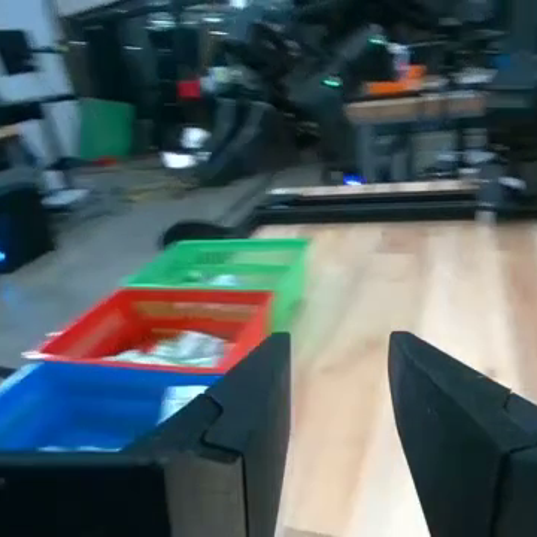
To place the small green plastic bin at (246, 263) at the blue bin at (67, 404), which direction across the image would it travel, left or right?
left

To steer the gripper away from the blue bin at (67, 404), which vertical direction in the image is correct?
up

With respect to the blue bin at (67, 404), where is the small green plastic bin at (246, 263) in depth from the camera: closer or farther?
farther

